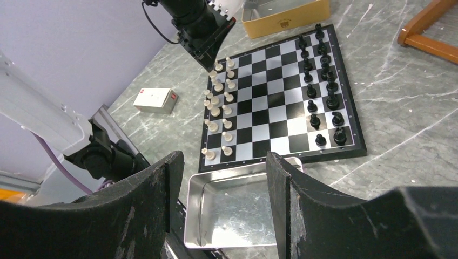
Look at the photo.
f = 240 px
The breadth of the small white box is about 2.4 inches.
For the metal tray at [229, 222] versus the small white box, closer to the camera is the metal tray.
The board has a depth from the camera of 16.8 inches.
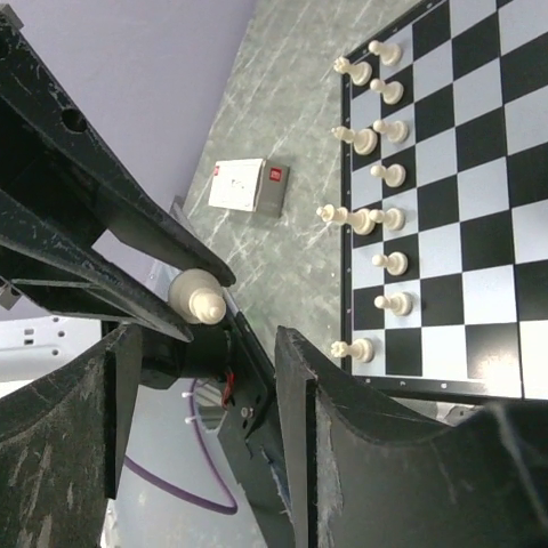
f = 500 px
The small white box has a depth from the camera of 20.1 inches.
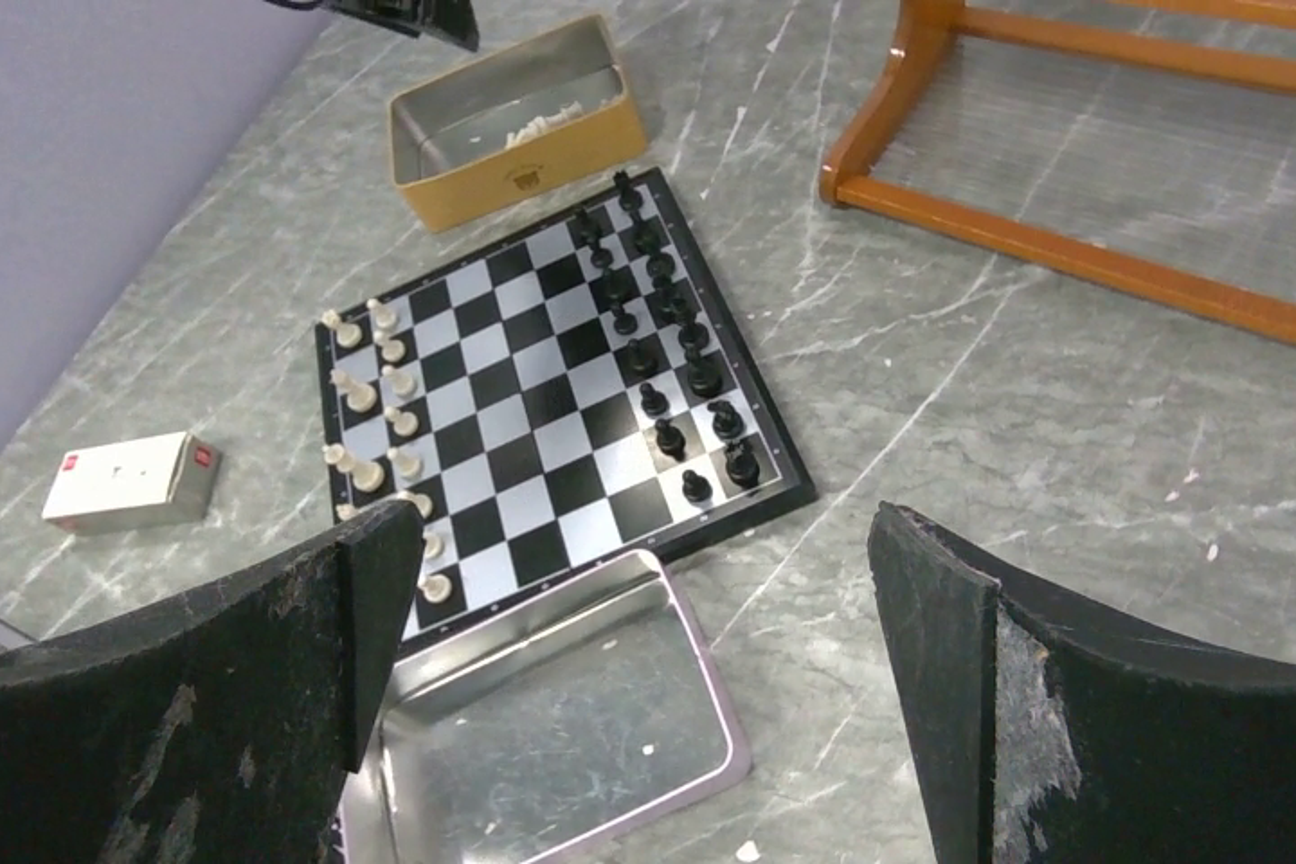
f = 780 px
The small white box has a depth from the camera of 21.0 inches.
